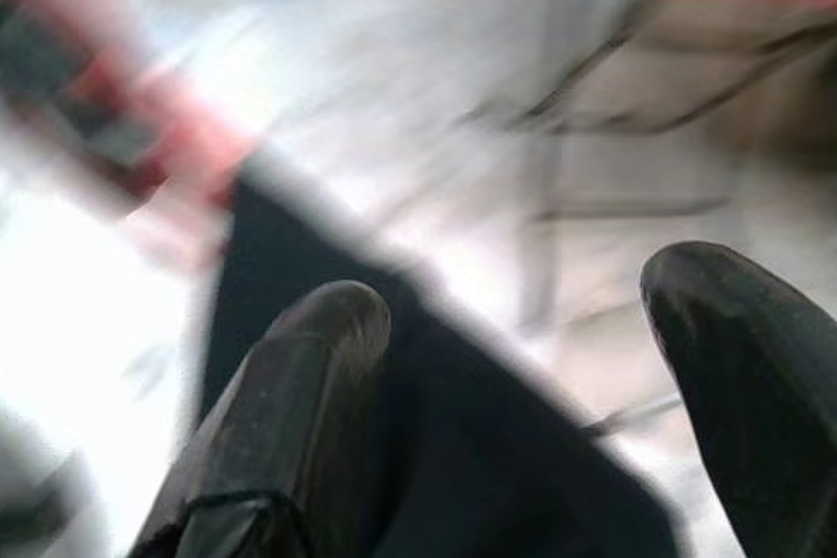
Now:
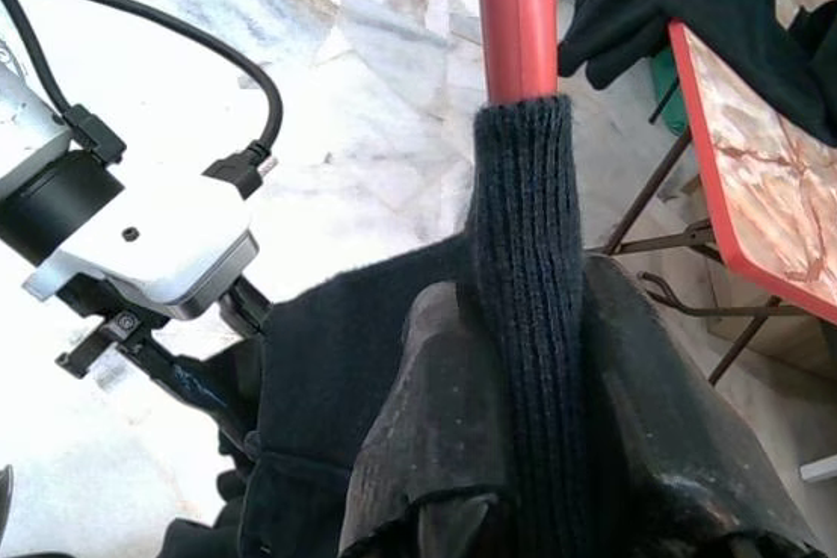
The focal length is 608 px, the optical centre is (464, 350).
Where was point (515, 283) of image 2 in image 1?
moved
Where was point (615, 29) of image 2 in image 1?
out of view
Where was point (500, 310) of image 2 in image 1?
moved
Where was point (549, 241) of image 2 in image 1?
moved
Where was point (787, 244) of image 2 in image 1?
out of view
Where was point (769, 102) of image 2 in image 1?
out of view
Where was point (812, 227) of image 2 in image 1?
out of view
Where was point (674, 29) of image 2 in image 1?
out of view
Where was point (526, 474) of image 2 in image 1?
on the gripper
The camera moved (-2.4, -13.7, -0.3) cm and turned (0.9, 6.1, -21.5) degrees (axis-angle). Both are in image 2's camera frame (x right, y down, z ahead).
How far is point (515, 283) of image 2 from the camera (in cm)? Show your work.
Match in image 1: it moved, so can't triangulate
Depth ≈ 7.0 cm
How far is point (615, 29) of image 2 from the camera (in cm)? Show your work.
Match in image 1: out of view, so can't triangulate
Depth ≈ 72.2 cm
